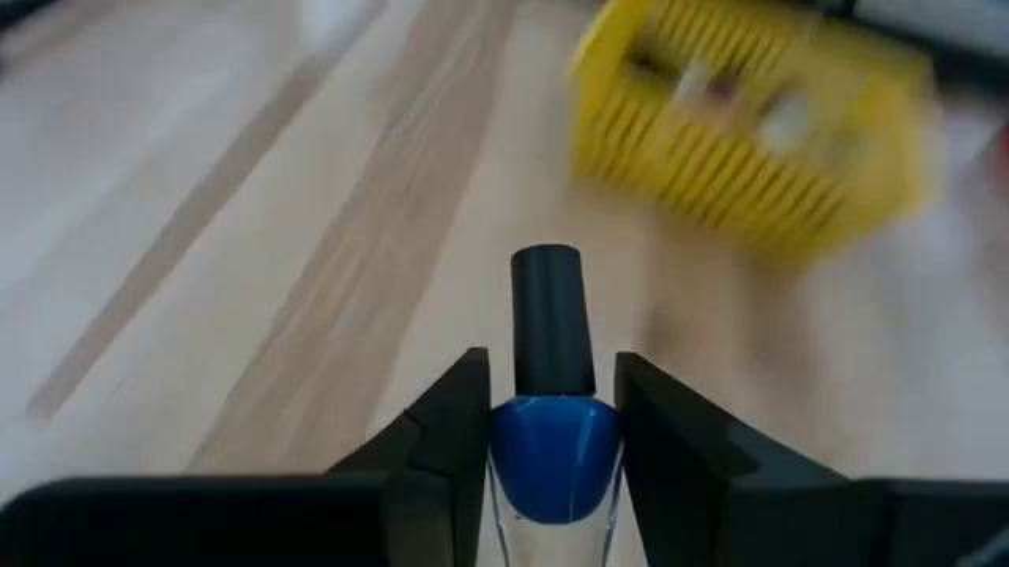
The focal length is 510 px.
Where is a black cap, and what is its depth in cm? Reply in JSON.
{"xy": [555, 372], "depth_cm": 9.1}
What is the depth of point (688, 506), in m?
0.07
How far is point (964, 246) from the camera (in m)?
0.26
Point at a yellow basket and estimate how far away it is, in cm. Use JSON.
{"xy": [793, 197], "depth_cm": 22.8}
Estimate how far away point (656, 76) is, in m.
0.29
